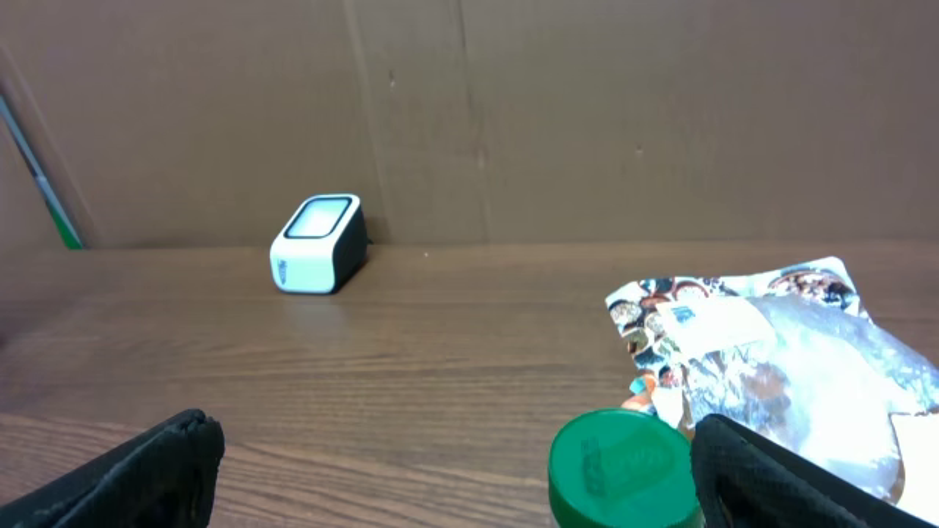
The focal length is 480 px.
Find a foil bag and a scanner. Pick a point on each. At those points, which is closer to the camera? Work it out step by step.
Foil bag: at (763, 360), depth ≈ 24.5 cm
Scanner: at (317, 244), depth ≈ 57.1 cm
Comparison: 24.5 < 57.1
Closer: foil bag
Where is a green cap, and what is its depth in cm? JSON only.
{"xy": [621, 470], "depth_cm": 20.4}
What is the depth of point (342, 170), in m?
0.688
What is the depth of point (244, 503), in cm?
31.4
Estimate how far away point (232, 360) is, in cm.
47.7
